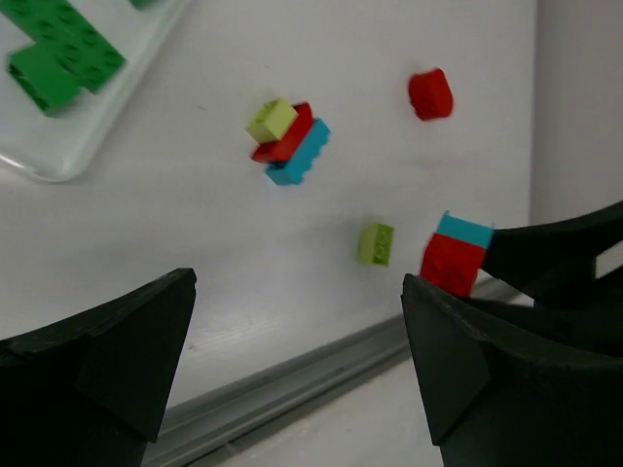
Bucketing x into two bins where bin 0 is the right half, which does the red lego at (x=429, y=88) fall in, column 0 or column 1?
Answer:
column 0
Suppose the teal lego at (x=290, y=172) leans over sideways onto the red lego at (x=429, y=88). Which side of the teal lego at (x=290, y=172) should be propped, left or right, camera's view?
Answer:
right
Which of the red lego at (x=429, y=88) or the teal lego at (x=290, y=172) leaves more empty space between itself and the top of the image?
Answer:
the teal lego
